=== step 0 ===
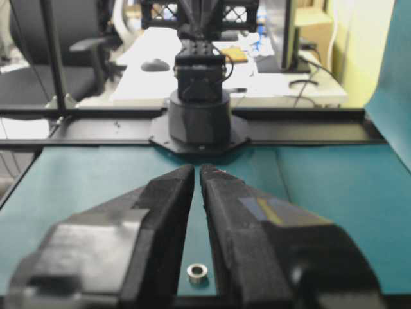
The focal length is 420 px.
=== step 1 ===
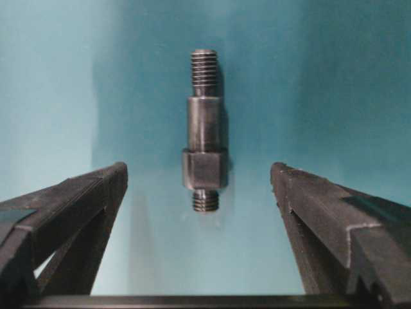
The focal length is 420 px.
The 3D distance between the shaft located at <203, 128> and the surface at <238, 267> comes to 6cm.
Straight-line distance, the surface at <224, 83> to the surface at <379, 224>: 8cm.
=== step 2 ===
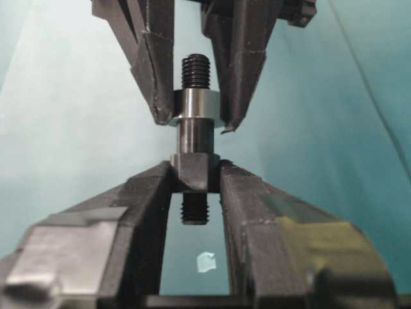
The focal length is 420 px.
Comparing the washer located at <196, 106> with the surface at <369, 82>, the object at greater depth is the surface at <369, 82>.
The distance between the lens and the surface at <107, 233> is 7cm.
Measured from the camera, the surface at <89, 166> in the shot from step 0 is 59cm away.
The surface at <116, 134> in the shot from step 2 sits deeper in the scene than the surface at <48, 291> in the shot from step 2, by 23cm.
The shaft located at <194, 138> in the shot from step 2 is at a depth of 16cm.
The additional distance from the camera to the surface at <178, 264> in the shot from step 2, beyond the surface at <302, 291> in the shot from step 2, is 19cm.
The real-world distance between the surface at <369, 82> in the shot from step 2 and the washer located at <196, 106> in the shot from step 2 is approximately 20cm.
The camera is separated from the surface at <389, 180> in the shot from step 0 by 55cm.
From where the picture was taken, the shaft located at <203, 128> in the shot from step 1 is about 14cm away.
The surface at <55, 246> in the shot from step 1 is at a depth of 9cm.
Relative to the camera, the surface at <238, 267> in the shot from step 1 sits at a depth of 17cm.
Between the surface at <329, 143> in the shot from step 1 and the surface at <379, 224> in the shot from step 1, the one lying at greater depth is the surface at <329, 143> in the shot from step 1.
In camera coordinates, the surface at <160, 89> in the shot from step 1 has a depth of 15cm.
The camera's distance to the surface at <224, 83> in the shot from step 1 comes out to 15cm.
